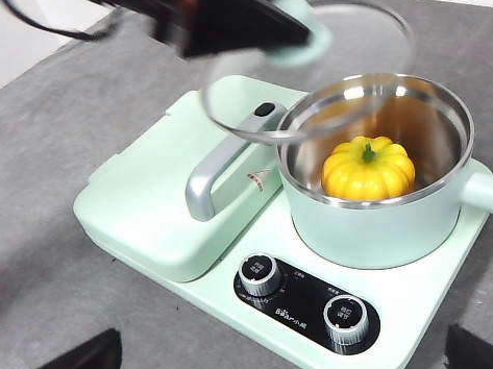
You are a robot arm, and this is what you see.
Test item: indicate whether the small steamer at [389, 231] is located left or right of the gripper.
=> right
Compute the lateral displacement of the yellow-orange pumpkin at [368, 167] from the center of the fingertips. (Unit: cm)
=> right by 7.3 cm
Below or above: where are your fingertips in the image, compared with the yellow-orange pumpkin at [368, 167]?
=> below
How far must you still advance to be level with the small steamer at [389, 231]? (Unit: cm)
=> 22.6 cm
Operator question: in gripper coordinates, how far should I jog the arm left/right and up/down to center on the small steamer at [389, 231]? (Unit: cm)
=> right by 8.0 cm; down by 5.8 cm
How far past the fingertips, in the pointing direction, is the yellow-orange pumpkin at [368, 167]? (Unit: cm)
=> 28.9 cm
